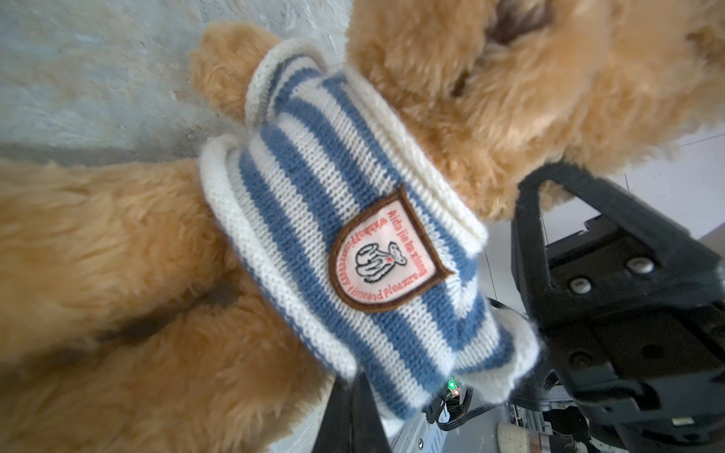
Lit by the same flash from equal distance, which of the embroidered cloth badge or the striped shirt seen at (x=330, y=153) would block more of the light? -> the striped shirt
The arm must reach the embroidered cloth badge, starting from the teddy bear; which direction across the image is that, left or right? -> right
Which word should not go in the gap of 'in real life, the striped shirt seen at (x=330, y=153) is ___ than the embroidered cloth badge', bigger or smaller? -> smaller
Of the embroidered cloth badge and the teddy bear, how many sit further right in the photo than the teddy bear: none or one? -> one
